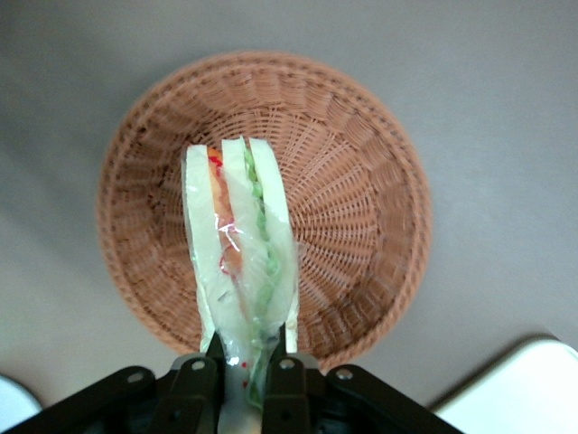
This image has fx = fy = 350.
How far from the camera would you say pixel (x=282, y=373) is? 0.111 meters.
what depth is pixel (x=69, y=80) at 0.337 meters.
What is the true 3D distance from pixel (x=66, y=320) to pixel (x=550, y=227)? 0.532 meters.
Does pixel (x=192, y=278) appear deeper in the image than pixel (x=416, y=406)? Yep.
Compute the norm of the vector from pixel (x=69, y=80) to pixel (x=416, y=406). 0.394 meters.
what is distance of pixel (x=550, y=227) to the camera 0.331 meters.
Camera-to-pixel (x=66, y=320) range? 0.413 meters.
